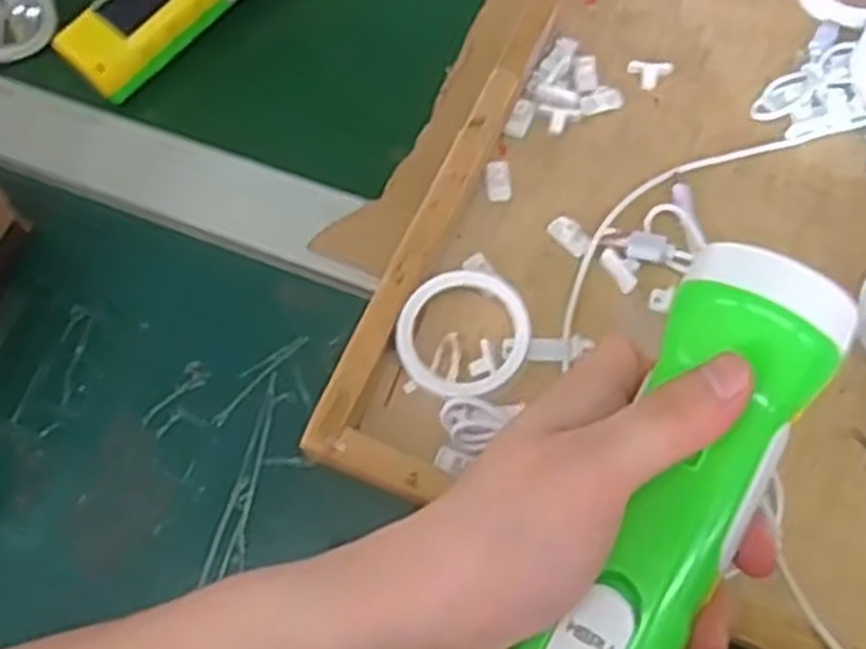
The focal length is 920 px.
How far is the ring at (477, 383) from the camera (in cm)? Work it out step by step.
Opposite edges: (393, 336), (532, 336)
Real span: about 5.6 cm
Span in the image = 532 - 393 = 139 px
Distance = focal length * real span / span in the image = 920 * 5.6 / 139 = 37.1 cm
